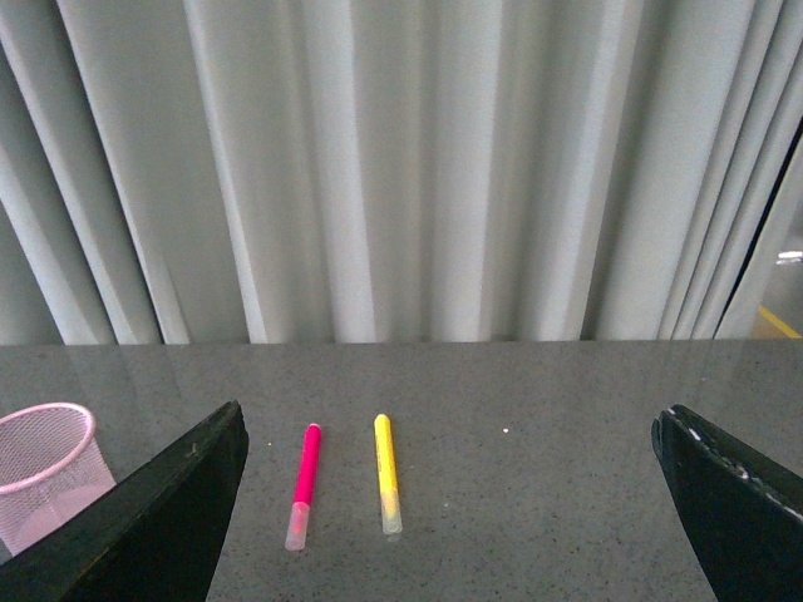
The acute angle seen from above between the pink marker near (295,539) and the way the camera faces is 0°.
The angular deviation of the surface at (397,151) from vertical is 2°.
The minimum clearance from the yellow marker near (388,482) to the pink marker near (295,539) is 5.2 cm.
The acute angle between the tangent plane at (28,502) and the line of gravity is 10°.
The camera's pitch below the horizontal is 28°.
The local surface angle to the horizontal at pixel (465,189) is 89°.
